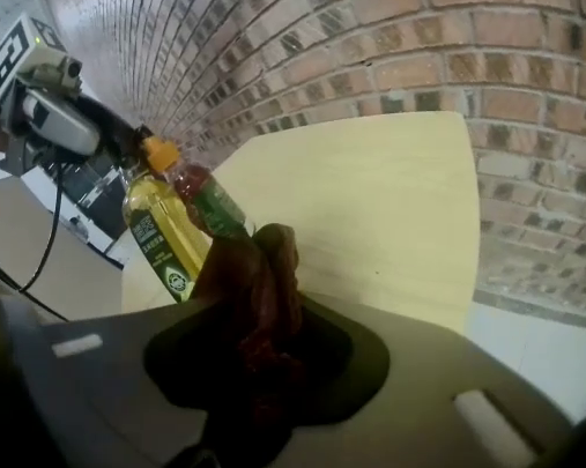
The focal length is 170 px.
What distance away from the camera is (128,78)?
0.610 meters

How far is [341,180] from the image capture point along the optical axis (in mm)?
225

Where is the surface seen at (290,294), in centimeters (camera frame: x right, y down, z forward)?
(-0.1, 3.2, 9.1)

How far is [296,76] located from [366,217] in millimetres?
363

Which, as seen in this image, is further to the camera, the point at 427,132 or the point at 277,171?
the point at 277,171

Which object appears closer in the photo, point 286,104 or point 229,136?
point 286,104

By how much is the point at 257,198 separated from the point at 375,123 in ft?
0.866

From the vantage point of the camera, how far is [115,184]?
244.1 cm

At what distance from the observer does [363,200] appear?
0.191m

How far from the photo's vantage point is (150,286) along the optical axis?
0.265 m

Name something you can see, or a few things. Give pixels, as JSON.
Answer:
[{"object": "bunched dark brown cloth", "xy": [258, 274]}, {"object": "green label", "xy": [208, 200]}]

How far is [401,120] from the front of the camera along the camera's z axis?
0.809 ft

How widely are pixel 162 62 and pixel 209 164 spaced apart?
71.5 centimetres

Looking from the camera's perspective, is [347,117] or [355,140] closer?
[355,140]

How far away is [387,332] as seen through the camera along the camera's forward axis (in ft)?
0.373

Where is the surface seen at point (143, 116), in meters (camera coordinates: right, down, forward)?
(-1.427, -1.094, 1.068)

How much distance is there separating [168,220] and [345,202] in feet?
0.601

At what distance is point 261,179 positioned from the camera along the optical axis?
1.061 ft
